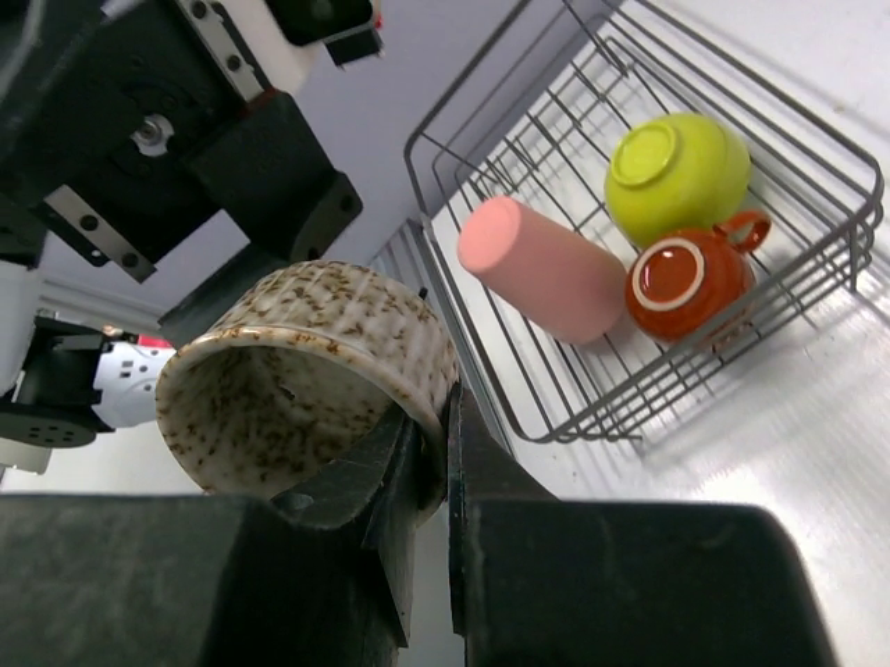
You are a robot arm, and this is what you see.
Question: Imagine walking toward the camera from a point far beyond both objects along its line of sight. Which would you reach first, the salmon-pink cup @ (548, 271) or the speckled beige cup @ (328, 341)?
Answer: the salmon-pink cup

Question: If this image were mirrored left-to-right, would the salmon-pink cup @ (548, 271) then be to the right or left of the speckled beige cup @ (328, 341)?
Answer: left

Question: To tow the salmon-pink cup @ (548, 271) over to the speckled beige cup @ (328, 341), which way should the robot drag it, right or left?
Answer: left

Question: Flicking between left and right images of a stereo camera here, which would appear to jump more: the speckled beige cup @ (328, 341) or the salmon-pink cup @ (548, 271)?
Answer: the speckled beige cup

